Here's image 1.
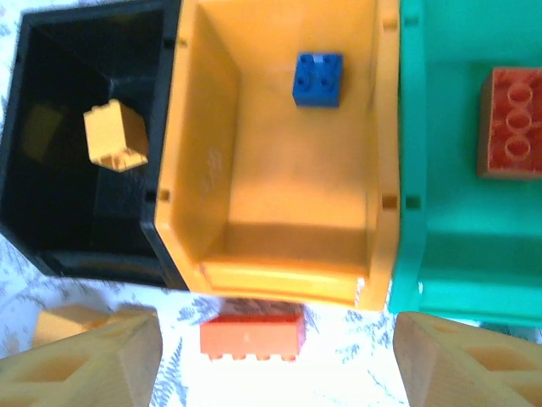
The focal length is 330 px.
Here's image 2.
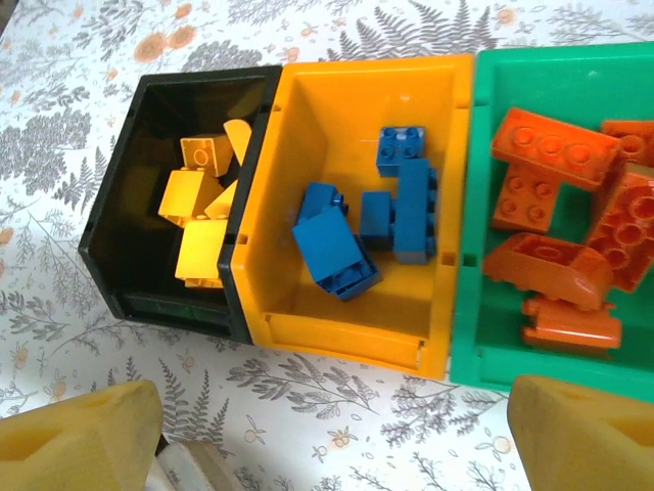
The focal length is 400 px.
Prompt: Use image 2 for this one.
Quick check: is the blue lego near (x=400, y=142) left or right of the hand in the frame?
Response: right

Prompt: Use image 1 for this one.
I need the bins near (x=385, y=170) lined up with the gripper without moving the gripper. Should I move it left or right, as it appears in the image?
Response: left

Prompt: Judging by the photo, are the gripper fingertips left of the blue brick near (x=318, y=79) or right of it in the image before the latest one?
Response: left

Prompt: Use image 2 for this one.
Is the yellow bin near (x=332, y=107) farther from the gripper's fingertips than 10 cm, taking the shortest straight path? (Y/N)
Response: Y

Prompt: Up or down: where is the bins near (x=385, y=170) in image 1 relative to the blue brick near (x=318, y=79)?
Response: down

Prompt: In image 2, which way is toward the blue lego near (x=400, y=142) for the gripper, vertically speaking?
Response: up

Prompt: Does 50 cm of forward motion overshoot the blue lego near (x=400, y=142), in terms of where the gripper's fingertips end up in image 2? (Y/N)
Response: Y

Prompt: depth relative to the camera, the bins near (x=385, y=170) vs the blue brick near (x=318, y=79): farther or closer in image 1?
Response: closer

